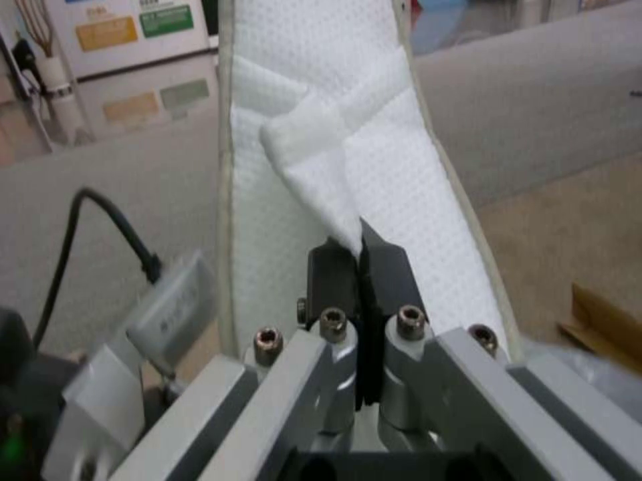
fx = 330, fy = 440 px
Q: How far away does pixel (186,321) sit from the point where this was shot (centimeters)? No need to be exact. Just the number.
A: 20
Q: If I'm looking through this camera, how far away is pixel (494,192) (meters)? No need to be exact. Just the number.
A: 1.08
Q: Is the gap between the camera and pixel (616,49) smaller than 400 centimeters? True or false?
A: True.
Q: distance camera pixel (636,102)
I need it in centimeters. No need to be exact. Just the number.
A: 140
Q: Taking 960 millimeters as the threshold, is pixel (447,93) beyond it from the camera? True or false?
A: True.
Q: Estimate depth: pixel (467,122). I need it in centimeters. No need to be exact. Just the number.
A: 159
